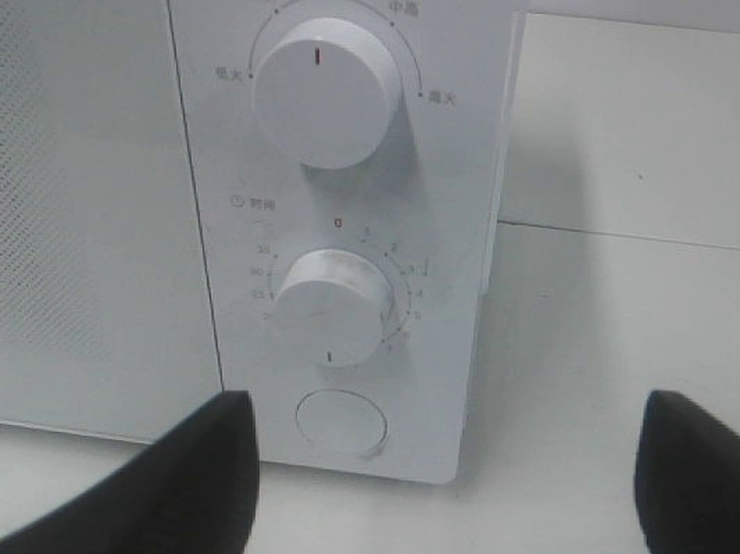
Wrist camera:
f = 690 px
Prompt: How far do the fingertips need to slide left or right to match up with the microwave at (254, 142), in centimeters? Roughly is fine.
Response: The off-center distance of the microwave at (254, 142) from the gripper centerline is 6 centimeters left.

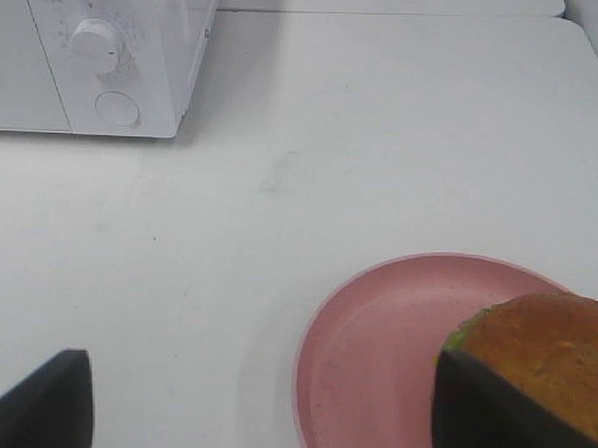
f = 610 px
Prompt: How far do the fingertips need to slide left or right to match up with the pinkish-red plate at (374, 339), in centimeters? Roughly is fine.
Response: The off-center distance of the pinkish-red plate at (374, 339) from the gripper centerline is 8 centimeters right.

